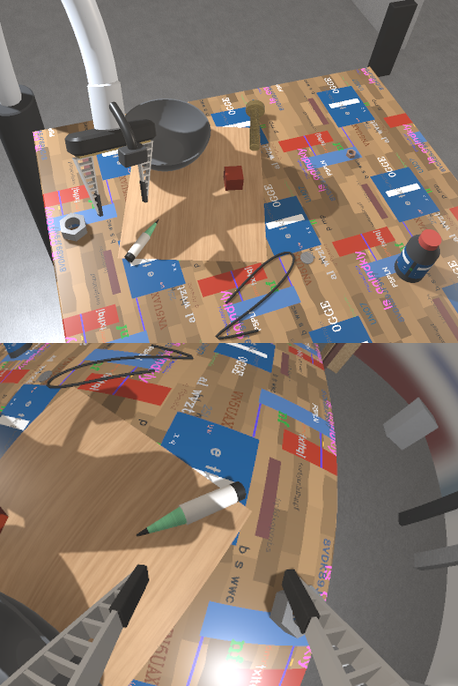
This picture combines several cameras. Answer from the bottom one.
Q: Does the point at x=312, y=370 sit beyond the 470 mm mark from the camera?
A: Nope.
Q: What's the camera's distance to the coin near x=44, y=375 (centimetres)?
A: Somewhere near 13.8 cm.
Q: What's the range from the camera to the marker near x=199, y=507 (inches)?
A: Depth: 5.6 in.
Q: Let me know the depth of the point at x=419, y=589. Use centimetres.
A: It's 158.9 cm away.
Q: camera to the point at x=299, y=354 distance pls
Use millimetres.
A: 277 mm, roughly.
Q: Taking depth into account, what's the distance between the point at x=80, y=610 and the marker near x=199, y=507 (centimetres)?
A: About 12.3 cm.
